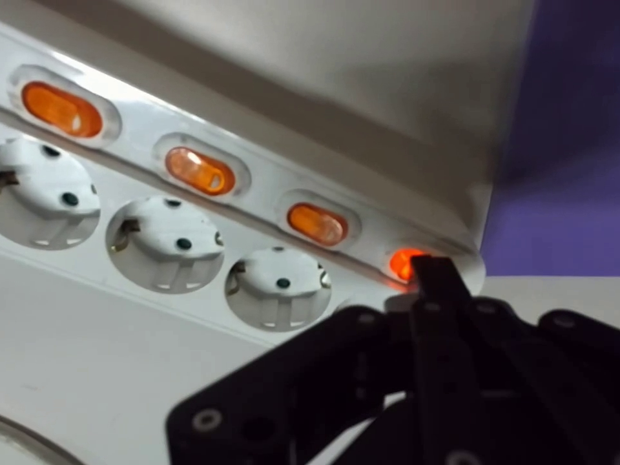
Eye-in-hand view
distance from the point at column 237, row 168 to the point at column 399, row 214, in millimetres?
55 millimetres
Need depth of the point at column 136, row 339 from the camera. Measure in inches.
9.4 inches
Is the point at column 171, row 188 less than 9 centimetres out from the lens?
No
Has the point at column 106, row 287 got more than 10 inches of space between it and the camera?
No
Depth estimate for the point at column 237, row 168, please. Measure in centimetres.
15.1 centimetres
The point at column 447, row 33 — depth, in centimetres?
16.2 centimetres
